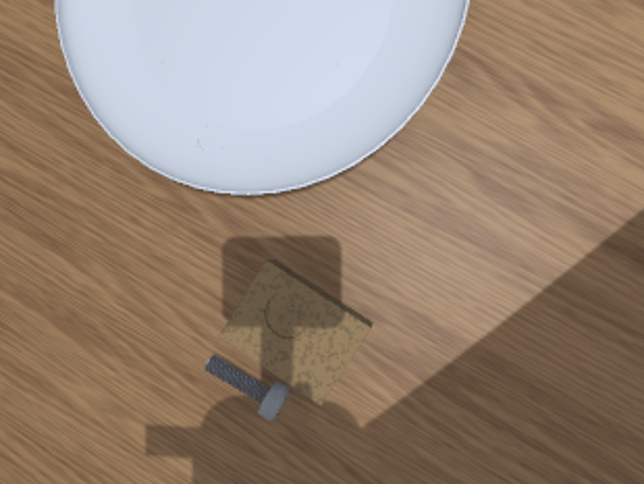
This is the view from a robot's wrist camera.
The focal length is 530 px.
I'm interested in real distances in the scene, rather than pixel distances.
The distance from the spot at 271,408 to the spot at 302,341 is 4.5 cm.
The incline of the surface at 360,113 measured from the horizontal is 15°.
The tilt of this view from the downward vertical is 8°.
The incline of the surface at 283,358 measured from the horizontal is 0°.
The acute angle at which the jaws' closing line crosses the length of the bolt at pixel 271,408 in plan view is 27°.
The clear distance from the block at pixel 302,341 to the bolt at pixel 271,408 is 0.7 cm.
